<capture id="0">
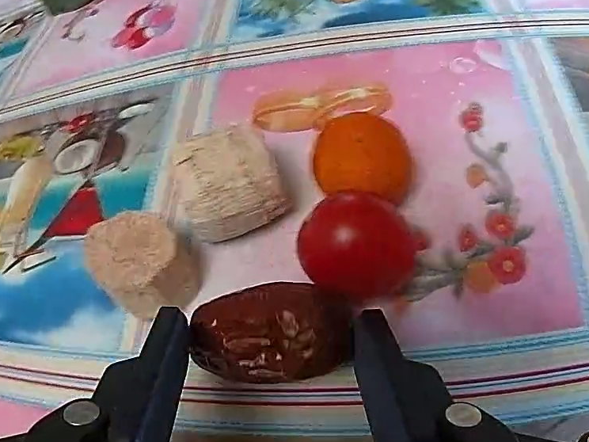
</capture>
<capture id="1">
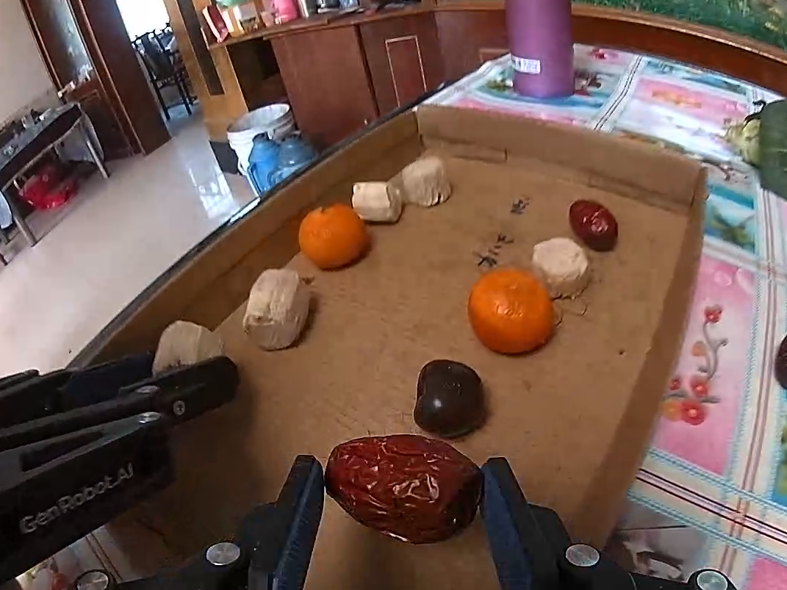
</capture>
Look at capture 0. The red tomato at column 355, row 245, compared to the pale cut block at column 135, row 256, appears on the right side in the image.
